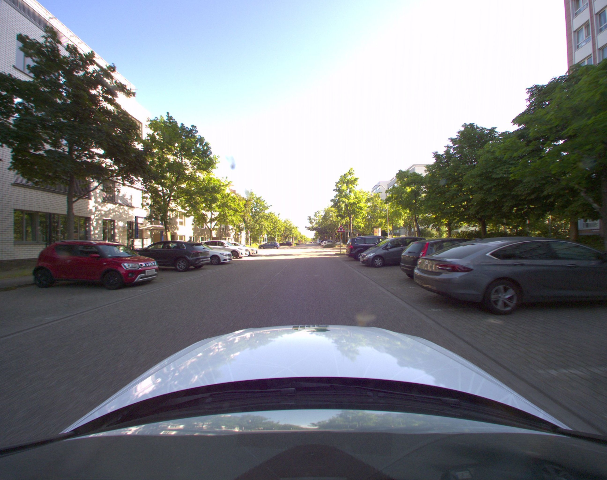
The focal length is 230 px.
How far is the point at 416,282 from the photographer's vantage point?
222 inches

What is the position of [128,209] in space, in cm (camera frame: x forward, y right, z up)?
(2198, -1734, 281)

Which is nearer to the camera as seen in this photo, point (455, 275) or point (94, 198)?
point (455, 275)

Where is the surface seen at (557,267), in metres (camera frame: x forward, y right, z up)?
(4.41, 4.83, -0.55)

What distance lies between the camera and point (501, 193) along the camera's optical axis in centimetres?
1254

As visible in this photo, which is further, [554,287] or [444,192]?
[444,192]

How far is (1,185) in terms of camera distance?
42.7 feet

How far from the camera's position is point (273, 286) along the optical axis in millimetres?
7719

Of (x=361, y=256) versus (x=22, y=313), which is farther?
(x=361, y=256)

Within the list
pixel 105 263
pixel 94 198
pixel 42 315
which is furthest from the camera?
pixel 94 198

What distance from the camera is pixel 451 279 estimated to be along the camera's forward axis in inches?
179

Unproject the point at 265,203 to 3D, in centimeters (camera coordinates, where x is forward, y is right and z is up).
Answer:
(4468, -839, 685)

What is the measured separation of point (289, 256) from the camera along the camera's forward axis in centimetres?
2312

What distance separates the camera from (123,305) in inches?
229

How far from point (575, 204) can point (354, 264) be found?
32.7 feet

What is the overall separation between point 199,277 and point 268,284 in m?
4.20

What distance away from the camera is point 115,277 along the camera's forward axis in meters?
7.59

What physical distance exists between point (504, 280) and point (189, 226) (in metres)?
35.6

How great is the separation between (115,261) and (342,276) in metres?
8.28

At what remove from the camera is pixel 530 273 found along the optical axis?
4.38 m

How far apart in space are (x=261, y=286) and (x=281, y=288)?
2.44 ft

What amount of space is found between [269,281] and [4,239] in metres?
16.7

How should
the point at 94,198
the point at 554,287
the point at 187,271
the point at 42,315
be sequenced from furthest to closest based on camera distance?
the point at 94,198 → the point at 187,271 → the point at 42,315 → the point at 554,287
